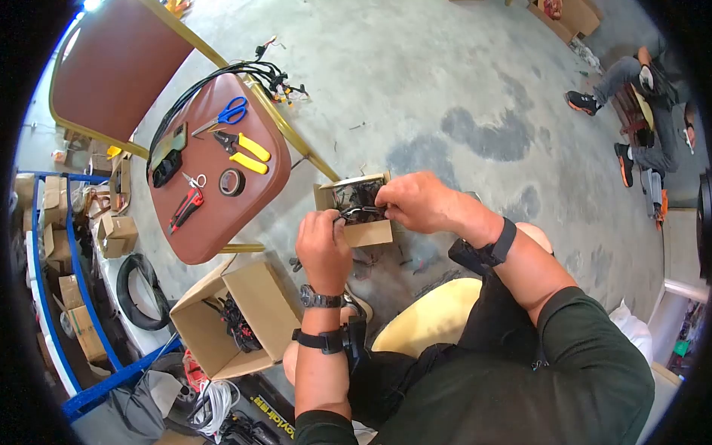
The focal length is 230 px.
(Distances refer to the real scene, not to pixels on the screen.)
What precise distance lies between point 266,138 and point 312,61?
2.278ft

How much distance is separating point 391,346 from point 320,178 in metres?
0.605

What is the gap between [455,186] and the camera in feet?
2.543

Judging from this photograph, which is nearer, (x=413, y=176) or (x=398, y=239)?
(x=413, y=176)

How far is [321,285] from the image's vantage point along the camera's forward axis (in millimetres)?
322

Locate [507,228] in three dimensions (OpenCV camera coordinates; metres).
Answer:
(0.202, 0.007, 0.262)

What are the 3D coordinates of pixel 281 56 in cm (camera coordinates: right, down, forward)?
(-35.1, -77.1, 83.0)

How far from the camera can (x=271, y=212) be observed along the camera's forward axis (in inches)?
33.73

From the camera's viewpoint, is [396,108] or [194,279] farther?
[194,279]

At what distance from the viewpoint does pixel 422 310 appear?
1.720ft

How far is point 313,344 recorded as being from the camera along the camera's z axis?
31.2 cm

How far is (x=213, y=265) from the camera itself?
91.8 centimetres

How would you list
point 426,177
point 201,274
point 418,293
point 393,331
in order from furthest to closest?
1. point 201,274
2. point 418,293
3. point 393,331
4. point 426,177

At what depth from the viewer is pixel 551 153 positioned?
696mm

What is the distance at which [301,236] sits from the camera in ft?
1.110

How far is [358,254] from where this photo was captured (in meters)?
0.816

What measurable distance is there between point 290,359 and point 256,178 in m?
0.345

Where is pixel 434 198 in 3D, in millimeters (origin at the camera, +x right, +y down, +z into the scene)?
(101, -31, 284)

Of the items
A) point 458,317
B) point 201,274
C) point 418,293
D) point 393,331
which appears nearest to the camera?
point 458,317

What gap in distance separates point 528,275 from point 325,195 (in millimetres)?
622

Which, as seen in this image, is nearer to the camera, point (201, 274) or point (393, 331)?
point (393, 331)

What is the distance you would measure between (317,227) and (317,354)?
194mm

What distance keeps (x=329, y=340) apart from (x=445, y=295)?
329 millimetres
